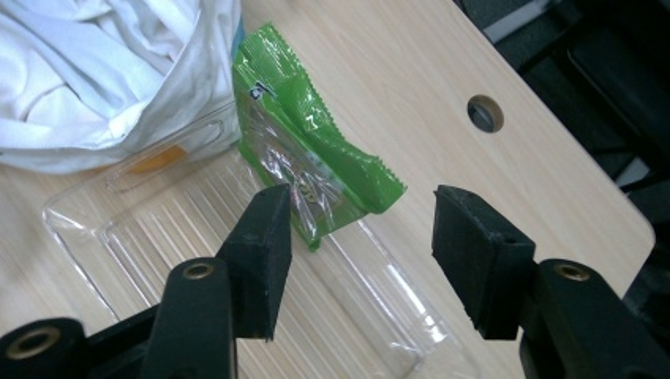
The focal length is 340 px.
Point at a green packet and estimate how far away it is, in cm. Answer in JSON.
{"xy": [296, 150], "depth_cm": 18.6}
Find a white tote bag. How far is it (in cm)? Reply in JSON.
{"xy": [114, 65], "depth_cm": 28.3}
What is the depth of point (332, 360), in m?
0.281
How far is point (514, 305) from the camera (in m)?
0.076
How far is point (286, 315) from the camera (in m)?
0.282
